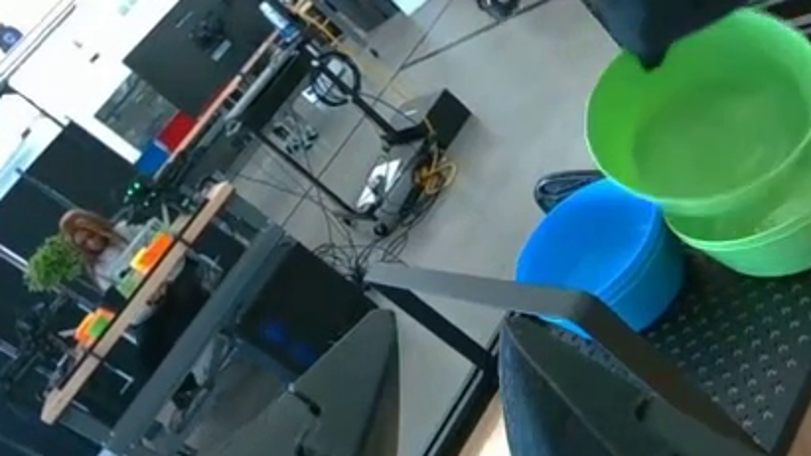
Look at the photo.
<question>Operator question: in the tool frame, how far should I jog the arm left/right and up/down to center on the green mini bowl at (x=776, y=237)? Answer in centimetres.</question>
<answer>Right: 20.0 cm; down: 6.8 cm.</answer>
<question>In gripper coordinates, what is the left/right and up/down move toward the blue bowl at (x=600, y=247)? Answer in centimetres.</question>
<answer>Right: 15.1 cm; down: 12.9 cm.</answer>
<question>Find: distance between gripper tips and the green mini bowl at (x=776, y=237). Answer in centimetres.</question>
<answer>Approx. 31.4 cm.</answer>
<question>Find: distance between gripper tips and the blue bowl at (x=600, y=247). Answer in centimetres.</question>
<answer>Approx. 42.2 cm.</answer>
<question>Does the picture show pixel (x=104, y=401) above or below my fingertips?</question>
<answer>Below.</answer>
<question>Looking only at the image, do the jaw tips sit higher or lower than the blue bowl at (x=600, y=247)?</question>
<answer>Lower.</answer>
